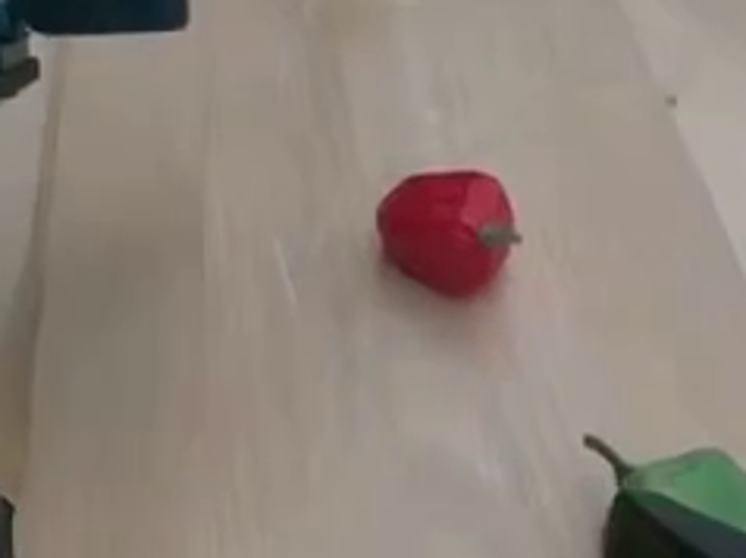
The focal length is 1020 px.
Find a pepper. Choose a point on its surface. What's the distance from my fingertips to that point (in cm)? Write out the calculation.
Where the fingertips would meet: at (332, 522), depth ≈ 10.9 cm
Pepper: at (446, 208), depth ≈ 25.5 cm
Forward = object depth - fingertip depth = 25.5 - 10.9 = 14.6 cm
Right of the fingertips ≈ 4.3 cm
Down from the fingertips ≈ -5.4 cm
Total distance = √(forward² + right² + down²) = √(14.6² + 4.3² + (-5.4)²) = 16.1 cm
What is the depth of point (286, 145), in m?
0.312
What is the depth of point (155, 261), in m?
0.289
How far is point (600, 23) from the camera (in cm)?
32.7
